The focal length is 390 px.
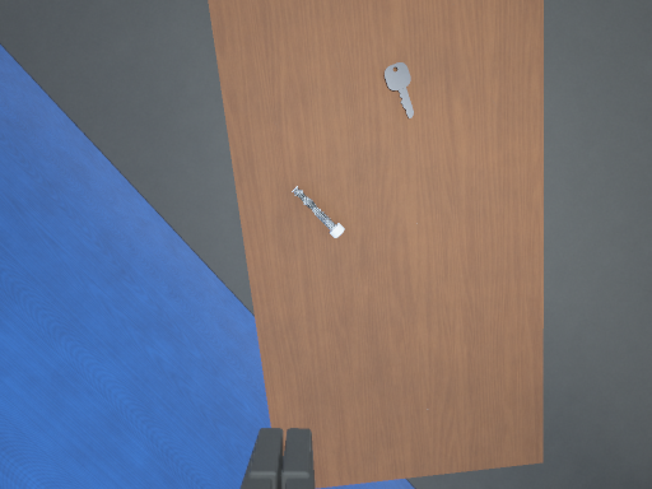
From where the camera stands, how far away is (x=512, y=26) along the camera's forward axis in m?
0.319

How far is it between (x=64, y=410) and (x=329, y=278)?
37.3cm

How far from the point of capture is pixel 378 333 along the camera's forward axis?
0.366 meters

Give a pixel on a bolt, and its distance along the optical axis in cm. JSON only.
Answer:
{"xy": [320, 214], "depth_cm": 33.5}

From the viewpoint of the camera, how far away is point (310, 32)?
31.6 cm

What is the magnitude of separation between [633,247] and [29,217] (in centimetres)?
83.0

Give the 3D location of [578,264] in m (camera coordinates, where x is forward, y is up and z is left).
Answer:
(0.360, -0.018, -0.236)

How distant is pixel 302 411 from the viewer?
37.9 centimetres

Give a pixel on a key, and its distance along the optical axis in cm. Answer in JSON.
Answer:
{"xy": [400, 84], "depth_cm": 32.2}

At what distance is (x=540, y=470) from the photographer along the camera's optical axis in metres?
0.401

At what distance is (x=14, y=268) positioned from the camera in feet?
1.786

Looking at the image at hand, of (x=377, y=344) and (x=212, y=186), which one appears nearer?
(x=212, y=186)

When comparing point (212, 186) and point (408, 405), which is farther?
point (408, 405)

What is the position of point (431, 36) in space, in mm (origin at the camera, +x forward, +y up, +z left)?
(319, 172, -87)

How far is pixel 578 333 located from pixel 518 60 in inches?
10.19

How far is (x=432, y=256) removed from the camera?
35.4cm

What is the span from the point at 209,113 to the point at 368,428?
13.05 inches

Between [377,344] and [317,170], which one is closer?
[317,170]

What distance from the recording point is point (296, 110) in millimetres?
327
